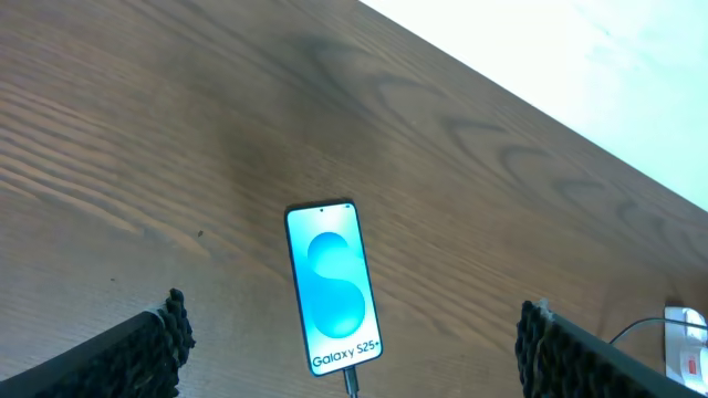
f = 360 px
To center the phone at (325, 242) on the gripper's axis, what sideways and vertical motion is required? Aligning the claw with the phone at (325, 242) in the gripper's frame takes 0.031 meters left and 0.122 meters down.
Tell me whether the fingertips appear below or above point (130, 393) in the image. The fingertips appear above point (130, 393) in the image.
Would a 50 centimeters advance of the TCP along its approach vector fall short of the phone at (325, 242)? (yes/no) no
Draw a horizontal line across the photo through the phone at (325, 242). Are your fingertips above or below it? The fingertips appear below the phone at (325, 242) in the photo.
